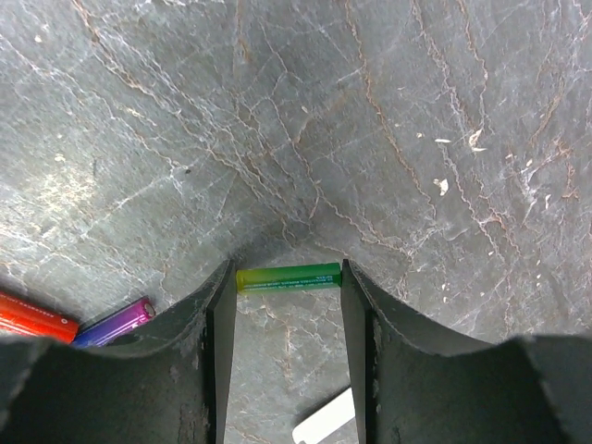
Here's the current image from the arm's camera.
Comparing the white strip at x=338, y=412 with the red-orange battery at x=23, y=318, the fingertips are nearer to the red-orange battery.
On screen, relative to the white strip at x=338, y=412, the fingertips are higher.
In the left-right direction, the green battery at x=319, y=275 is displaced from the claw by 13 mm to the right.
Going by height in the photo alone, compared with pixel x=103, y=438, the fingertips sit higher.
